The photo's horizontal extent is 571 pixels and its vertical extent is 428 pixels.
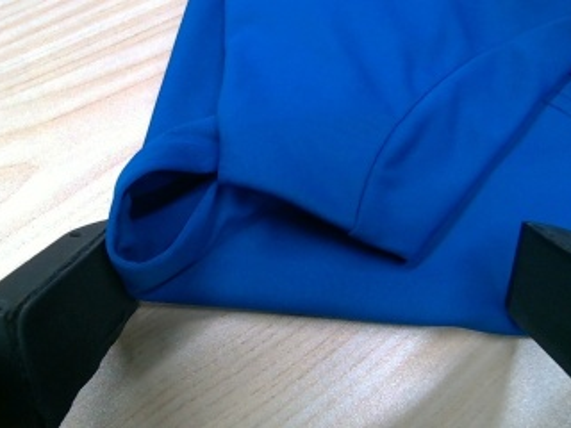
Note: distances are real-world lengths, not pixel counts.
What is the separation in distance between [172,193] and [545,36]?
0.447 ft

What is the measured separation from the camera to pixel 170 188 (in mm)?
91

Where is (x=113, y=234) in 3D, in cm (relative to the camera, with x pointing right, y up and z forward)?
(-3.3, -0.4, 7.4)

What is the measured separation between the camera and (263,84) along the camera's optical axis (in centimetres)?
11.0

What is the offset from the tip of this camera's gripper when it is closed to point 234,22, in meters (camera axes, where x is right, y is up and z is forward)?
(-0.026, 0.071, 0.013)

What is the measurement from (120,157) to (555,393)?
12.9cm

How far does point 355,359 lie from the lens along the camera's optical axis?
91 mm

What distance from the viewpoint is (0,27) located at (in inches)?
5.47

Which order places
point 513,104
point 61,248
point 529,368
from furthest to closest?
point 513,104
point 529,368
point 61,248

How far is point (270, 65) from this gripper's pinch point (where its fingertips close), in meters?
0.054

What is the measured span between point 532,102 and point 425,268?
0.067 m

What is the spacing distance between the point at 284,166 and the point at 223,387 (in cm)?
5.4

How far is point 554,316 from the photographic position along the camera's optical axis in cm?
7.4

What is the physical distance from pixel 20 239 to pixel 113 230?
4.8cm

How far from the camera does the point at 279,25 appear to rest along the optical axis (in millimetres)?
128

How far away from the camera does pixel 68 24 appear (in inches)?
5.54

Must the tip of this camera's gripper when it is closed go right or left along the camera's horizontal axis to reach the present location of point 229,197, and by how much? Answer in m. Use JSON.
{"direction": "left", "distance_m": 0.023}

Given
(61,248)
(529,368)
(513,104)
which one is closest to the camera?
(61,248)

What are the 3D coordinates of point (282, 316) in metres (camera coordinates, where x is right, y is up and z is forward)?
(-0.001, -0.023, 0.089)

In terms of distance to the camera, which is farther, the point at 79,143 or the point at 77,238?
the point at 79,143

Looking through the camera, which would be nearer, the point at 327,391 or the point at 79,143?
the point at 327,391

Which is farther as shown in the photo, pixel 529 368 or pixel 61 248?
pixel 529 368

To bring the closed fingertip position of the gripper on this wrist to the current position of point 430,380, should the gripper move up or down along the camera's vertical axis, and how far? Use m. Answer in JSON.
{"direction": "down", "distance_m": 0.031}

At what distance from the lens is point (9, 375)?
0.183ft

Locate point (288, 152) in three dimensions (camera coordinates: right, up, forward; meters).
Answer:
(0.001, 0.016, 0.099)

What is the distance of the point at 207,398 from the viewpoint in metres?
0.087

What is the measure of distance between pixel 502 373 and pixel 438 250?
0.106ft
